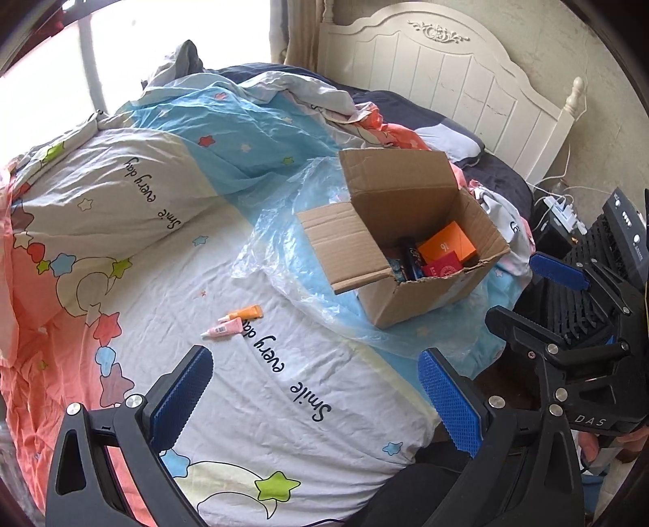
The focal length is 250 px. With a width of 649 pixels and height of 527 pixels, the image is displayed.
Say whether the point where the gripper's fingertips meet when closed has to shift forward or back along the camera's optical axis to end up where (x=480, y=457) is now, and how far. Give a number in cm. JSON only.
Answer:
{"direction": "back", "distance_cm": 8.8}

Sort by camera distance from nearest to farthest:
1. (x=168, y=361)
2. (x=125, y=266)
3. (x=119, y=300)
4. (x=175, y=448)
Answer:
(x=175, y=448) → (x=168, y=361) → (x=119, y=300) → (x=125, y=266)

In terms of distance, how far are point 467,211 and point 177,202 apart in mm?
589

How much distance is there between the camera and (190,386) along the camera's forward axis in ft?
0.278

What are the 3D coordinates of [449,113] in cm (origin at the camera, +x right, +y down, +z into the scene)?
(67.3, -82.4, 91.6)

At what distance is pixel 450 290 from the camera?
0.339 metres

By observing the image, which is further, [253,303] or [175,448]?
[253,303]

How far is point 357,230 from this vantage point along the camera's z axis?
312 mm

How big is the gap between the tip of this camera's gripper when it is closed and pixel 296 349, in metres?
0.266

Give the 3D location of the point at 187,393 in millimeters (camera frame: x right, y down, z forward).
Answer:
(-51, 46, 82)

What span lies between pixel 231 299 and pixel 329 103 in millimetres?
580

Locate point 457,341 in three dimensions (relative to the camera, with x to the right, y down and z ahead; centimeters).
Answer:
(22.7, 10.2, 34.2)

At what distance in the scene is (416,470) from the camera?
0.888 ft

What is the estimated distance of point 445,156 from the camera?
0.402 m

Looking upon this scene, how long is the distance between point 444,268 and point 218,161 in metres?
0.504

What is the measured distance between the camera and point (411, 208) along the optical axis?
16.40 inches

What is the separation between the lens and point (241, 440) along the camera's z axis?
296 mm

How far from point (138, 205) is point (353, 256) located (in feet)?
1.418

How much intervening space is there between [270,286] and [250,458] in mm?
294

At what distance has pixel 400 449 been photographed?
0.296m

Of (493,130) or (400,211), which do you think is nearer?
(400,211)

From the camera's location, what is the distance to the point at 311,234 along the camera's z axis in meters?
0.306

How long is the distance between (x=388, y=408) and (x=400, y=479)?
0.121 metres

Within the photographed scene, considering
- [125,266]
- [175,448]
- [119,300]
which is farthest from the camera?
[125,266]

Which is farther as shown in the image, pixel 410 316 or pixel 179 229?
pixel 179 229

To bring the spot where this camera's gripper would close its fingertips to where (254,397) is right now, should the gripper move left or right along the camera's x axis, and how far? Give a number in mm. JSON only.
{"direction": "left", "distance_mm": 88}

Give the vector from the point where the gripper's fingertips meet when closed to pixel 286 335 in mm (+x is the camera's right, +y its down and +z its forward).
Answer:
(-45, 59, 266)
